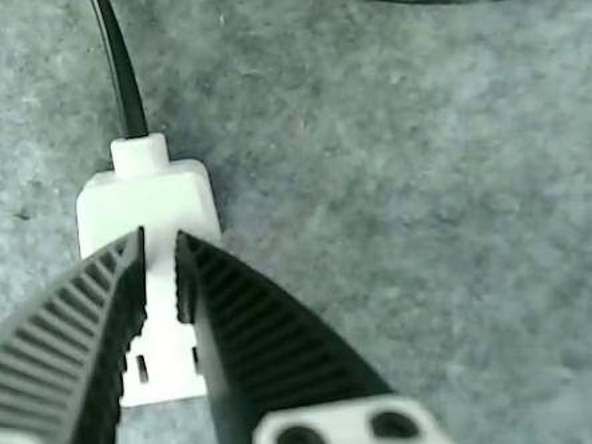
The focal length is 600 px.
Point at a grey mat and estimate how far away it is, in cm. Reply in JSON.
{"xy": [428, 232], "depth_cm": 12.7}
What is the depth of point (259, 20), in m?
0.12
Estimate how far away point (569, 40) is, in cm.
11.8
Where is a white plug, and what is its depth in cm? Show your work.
Position in the image: (151, 197)
Edges: (134, 139), (174, 398)
Size in pixels = √((174 − 134)² + (398 − 139)²) = 262 px
Actual size ≈ 5.6 cm
Distance from the camera = focal length × actual size / size in pixels = 600 × 5.6 / 262 = 12.8 cm
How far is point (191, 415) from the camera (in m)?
0.14
